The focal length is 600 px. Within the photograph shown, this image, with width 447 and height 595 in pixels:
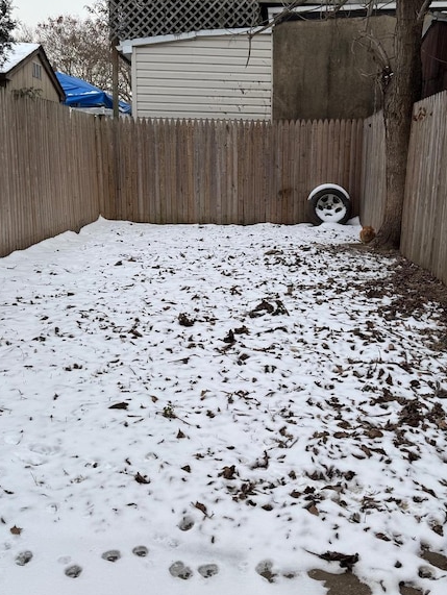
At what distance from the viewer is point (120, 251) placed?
26.3 feet

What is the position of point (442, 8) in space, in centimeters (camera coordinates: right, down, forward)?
(416, -549, 1102)

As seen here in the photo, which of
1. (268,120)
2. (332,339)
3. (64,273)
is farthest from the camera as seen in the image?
(268,120)

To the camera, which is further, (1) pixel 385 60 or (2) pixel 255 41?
(2) pixel 255 41

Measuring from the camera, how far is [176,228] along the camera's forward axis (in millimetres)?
10400

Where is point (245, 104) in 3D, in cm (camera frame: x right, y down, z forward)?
(46, -404, 1231)

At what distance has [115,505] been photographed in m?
2.54

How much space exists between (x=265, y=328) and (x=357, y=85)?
855 cm

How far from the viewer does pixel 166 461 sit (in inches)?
114

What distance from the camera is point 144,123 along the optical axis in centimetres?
1068

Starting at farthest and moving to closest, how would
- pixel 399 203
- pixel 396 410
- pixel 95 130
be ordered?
pixel 95 130 > pixel 399 203 > pixel 396 410

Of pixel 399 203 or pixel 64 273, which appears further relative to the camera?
pixel 399 203

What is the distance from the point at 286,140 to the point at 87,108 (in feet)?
33.7

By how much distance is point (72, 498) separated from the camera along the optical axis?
258cm

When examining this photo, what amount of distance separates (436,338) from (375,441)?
1722 millimetres

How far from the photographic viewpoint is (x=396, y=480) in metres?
2.73

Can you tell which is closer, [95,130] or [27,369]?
[27,369]

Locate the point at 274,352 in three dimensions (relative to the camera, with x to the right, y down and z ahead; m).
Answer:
(0.36, 0.39, 4.27)

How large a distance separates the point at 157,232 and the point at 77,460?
7.25 meters

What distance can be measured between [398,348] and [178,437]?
6.37ft

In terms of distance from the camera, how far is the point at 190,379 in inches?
150

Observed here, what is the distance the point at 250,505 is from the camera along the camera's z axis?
2.55m

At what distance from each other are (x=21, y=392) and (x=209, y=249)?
4947 mm
